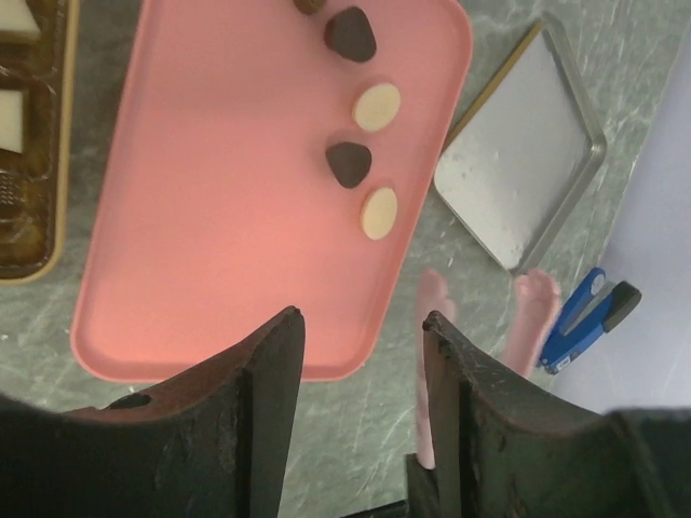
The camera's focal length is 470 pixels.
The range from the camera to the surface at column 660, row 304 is 21.8 in.
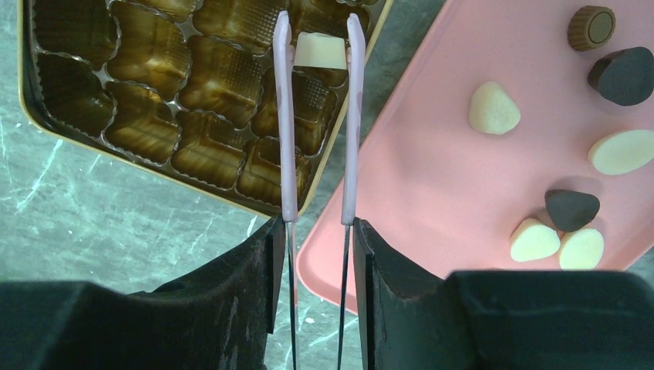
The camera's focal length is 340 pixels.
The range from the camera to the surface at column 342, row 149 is 9.8 in.
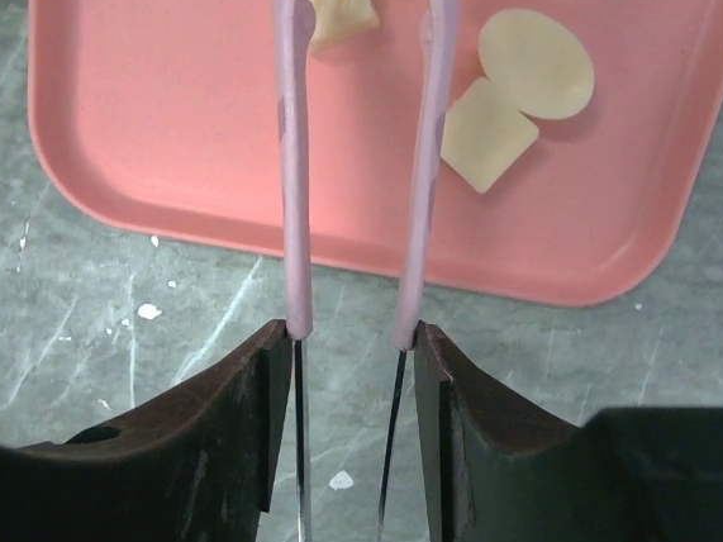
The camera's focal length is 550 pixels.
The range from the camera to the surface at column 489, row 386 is 3.7 in.
